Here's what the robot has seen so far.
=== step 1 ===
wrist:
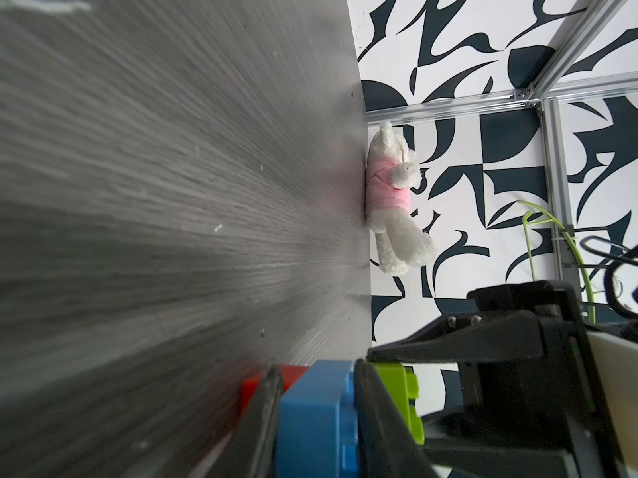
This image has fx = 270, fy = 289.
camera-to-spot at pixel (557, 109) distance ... 63cm
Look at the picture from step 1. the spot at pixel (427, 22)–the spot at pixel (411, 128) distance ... 27cm
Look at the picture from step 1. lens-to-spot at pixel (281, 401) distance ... 8cm
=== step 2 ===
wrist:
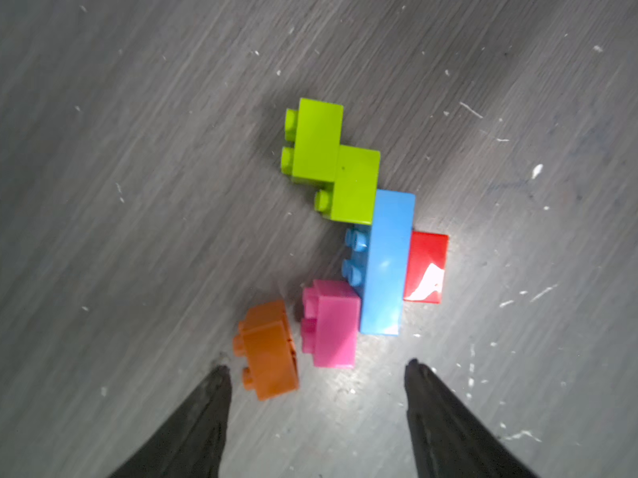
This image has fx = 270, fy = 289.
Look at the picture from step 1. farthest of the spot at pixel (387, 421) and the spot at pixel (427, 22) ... The spot at pixel (427, 22)
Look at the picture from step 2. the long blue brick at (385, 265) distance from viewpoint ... 12cm
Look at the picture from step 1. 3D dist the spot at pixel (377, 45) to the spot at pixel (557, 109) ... 47cm
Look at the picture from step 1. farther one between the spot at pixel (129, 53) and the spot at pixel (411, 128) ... The spot at pixel (411, 128)
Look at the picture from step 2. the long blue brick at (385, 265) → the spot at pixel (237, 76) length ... 12cm
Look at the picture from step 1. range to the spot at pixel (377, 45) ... 52cm
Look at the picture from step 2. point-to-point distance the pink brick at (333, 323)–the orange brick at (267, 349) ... 3cm
